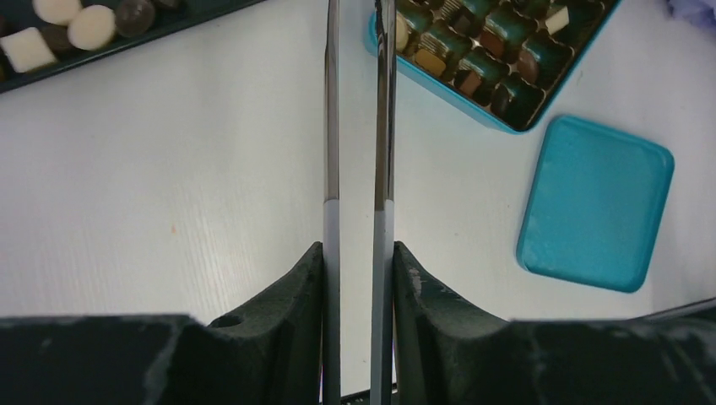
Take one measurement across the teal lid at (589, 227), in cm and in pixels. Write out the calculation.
Actual size: about 18.8 cm
Edges: (575, 281), (615, 129)
Size in the image = sqrt((615 - 575)^2 + (281 - 129)^2) = 157 px
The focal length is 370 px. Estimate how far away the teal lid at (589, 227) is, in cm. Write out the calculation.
Distance from the camera = focal length * actual size / size in the image = 370 * 18.8 / 157 = 44.3 cm
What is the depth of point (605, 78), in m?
0.426
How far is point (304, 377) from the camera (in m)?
0.077
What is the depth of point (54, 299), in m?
0.313
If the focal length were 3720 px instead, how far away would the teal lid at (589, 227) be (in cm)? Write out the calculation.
Distance from the camera = focal length * actual size / size in the image = 3720 * 18.8 / 157 = 445.5 cm
